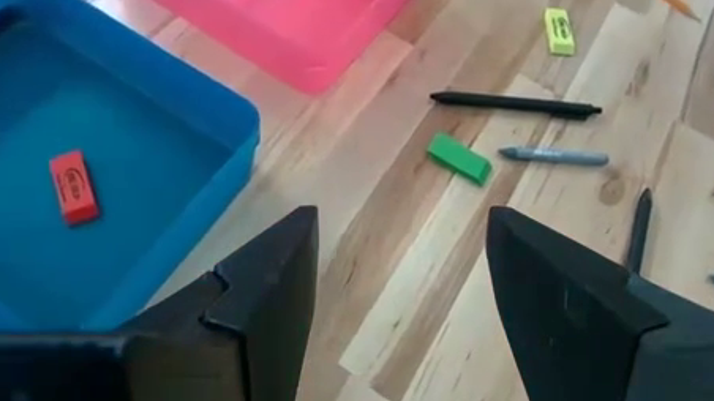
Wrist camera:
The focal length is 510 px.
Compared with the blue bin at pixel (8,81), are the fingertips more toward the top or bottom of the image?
bottom
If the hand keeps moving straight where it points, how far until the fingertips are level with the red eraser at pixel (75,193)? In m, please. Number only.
0.21
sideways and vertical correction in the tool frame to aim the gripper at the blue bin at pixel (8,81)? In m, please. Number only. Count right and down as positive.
(-0.28, 0.03)
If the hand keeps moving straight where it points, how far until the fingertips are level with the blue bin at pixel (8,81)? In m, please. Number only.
0.28
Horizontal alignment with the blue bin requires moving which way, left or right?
left
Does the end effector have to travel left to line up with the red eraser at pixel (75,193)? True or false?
true
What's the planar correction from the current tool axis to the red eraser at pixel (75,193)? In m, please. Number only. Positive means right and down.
(-0.20, 0.09)
